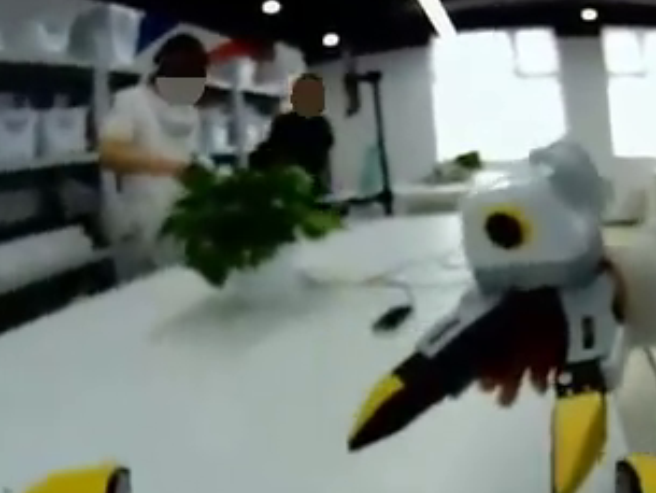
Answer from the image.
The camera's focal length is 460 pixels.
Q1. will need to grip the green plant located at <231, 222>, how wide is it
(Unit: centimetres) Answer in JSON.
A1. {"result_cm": 18.3}

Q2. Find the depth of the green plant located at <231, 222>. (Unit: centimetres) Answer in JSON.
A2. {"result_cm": 81.8}

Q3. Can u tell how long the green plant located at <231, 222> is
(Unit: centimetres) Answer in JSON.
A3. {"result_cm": 29.3}

